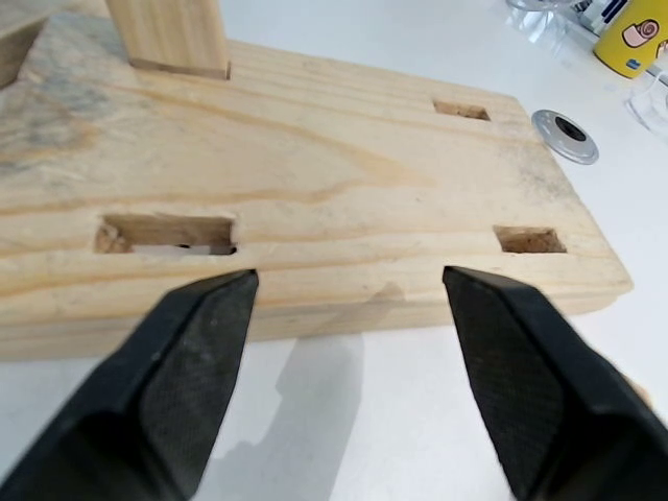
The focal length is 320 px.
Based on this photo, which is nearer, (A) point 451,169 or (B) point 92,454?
(B) point 92,454

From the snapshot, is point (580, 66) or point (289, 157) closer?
point (289, 157)

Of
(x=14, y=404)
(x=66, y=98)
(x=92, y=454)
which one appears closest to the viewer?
(x=92, y=454)

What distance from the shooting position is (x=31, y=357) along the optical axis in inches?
3.52

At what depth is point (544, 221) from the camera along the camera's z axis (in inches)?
5.72

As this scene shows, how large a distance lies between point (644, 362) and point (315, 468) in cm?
16.7

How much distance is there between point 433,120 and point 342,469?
6.24 inches

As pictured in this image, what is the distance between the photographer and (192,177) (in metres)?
0.105

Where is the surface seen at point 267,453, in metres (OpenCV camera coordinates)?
(-0.022, 0.058, 0.098)

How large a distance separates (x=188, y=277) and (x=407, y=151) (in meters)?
0.107

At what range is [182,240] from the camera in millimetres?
108

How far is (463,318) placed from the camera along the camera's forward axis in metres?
0.090

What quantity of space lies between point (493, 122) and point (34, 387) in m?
0.224

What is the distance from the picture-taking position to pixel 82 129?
10.3 cm

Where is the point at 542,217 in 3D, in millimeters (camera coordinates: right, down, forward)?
(93, -22, 146)

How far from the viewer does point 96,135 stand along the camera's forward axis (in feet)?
0.338

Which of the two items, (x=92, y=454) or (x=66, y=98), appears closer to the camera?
(x=92, y=454)

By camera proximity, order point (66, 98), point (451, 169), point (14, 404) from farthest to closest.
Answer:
point (451, 169)
point (66, 98)
point (14, 404)

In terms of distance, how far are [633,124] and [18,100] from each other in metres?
0.464

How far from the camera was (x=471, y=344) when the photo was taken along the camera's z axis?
0.085 meters

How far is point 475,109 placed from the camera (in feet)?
0.600

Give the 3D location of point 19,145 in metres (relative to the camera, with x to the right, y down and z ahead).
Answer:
(-0.096, -0.036, 0.094)

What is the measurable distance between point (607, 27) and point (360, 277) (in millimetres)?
532
